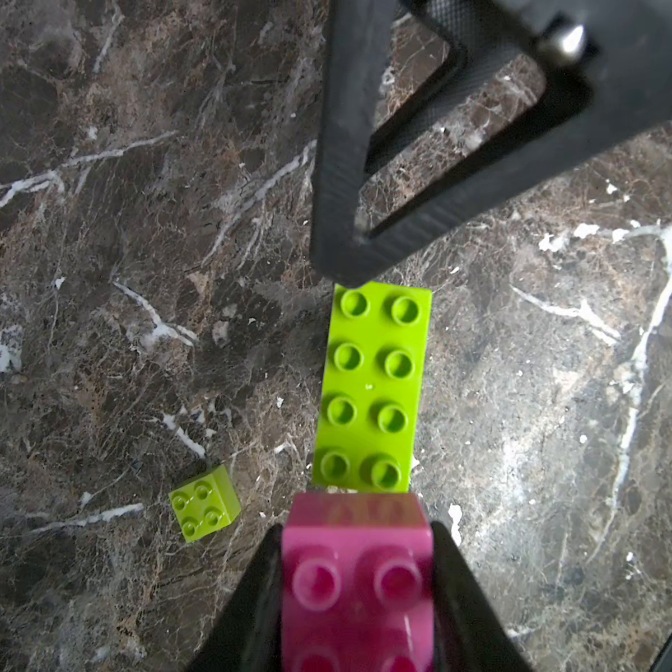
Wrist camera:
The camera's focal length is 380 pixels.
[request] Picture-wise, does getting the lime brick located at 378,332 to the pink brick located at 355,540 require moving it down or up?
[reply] down
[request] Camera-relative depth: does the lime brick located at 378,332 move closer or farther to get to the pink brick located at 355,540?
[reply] closer
